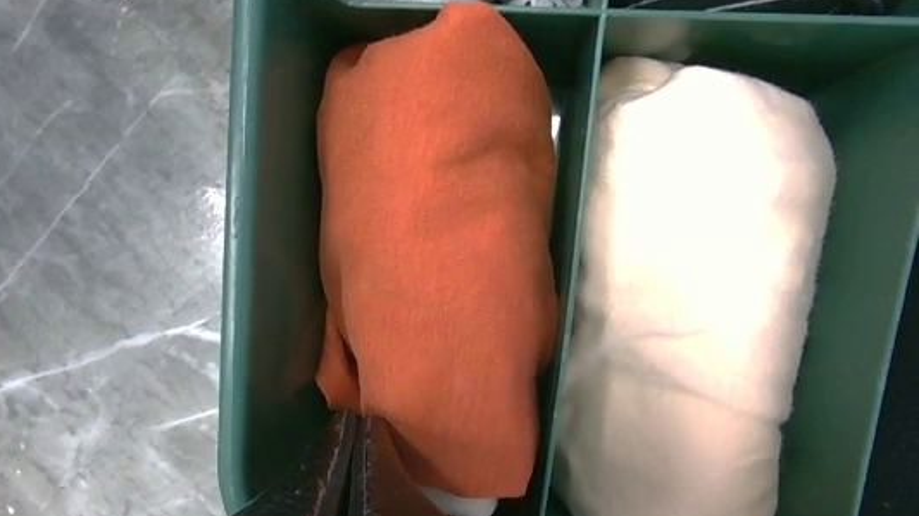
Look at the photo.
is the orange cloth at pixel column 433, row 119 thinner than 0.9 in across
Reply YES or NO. NO
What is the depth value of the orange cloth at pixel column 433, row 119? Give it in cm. 12.4 cm, roughly.
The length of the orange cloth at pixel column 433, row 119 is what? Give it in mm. It comes to about 90 mm.
